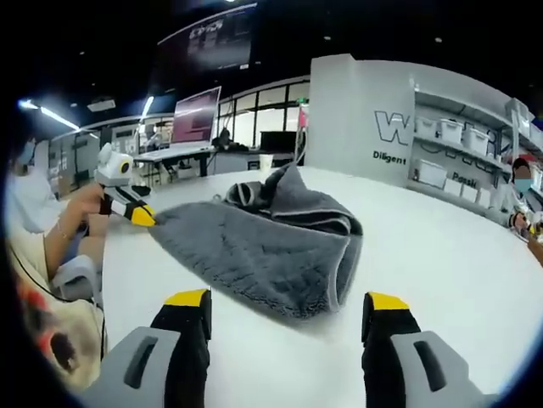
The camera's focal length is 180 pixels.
From the camera, how far is pixel x=156, y=100? 11.9ft.
What distance separates pixel x=129, y=167 from pixel x=243, y=127? 15.8ft.
How long would a straight line from pixel x=364, y=259 to pixel x=151, y=128 be? 21.2ft.
From the viewpoint of this shot, is pixel x=151, y=128 under 8ft away? No.
What's the camera's distance to pixel x=243, y=127? 14.7ft.
Work out whether pixel x=364, y=259 or pixel x=205, y=303 is the more distant one. Pixel x=364, y=259.
Depth to pixel x=141, y=124, please. 13.1ft.
Find the distance between pixel x=129, y=167 and the camera. 0.9ft.
